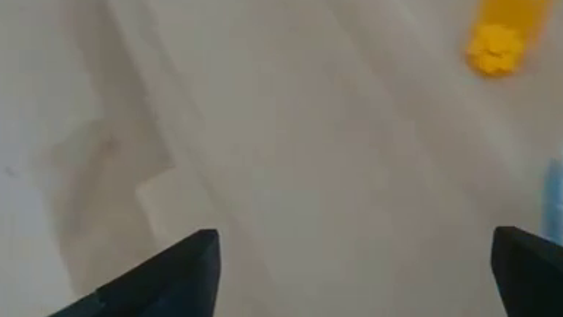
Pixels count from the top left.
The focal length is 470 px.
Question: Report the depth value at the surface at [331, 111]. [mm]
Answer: 176

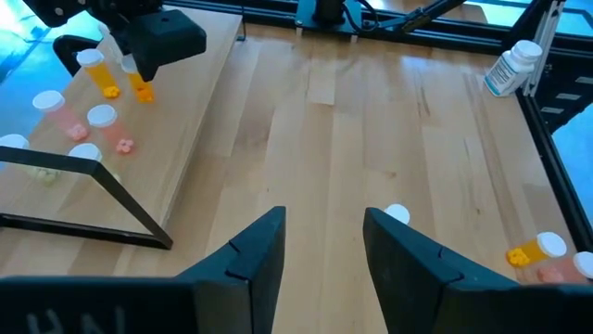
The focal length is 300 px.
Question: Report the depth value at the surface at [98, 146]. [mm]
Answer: 364

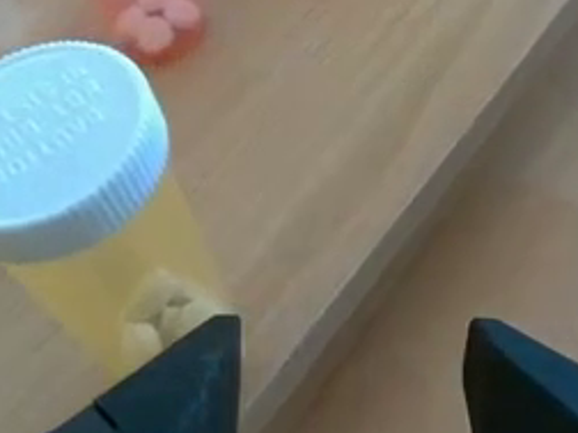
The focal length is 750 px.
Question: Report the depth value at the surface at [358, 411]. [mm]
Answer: 171

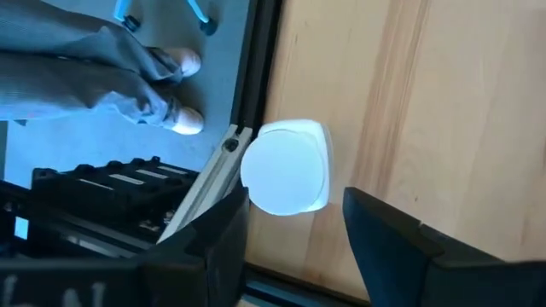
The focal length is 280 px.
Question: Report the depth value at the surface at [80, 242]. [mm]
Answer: 223

